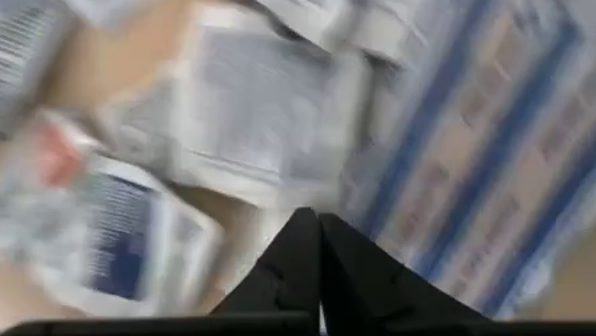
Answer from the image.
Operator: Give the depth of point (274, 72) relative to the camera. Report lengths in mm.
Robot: 113 mm.
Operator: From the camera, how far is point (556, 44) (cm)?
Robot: 10.1 cm.
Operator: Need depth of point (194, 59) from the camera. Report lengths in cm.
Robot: 11.6 cm.
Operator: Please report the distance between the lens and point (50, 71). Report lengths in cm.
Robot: 12.8 cm.
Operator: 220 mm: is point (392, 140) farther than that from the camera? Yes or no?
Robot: No.
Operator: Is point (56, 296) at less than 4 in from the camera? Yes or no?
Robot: No.
